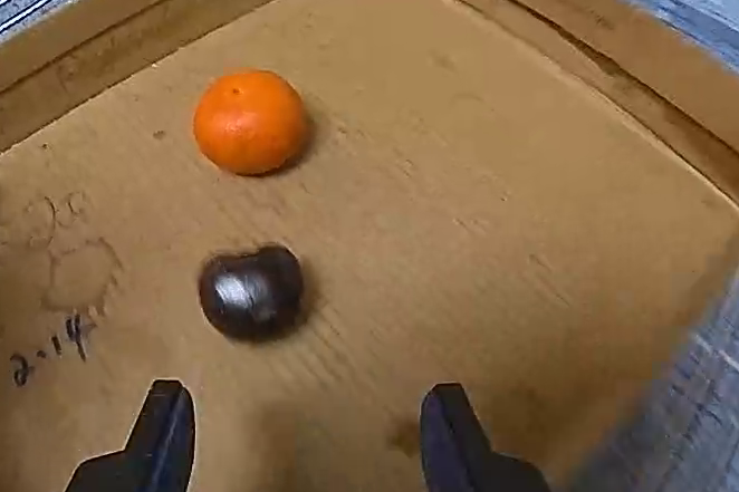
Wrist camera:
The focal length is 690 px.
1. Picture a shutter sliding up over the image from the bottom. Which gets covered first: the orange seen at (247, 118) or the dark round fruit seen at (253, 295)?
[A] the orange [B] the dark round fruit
B
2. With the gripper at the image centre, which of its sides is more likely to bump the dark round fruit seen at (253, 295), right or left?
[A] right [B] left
B
